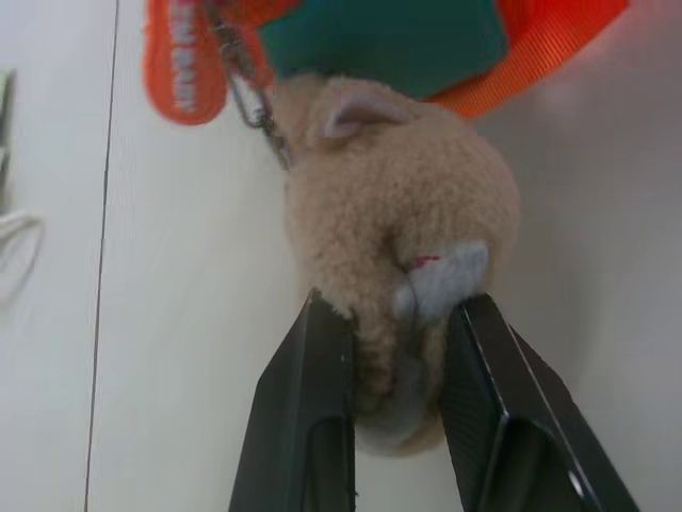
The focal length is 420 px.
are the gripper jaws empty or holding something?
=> holding something
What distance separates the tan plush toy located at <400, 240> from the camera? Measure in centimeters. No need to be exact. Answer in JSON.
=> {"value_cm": 7}
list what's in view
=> tan plush toy, orange strap, orange tag, metal clasp, teal item, black gripper jaws, white cord
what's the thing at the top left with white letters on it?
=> an orange tag
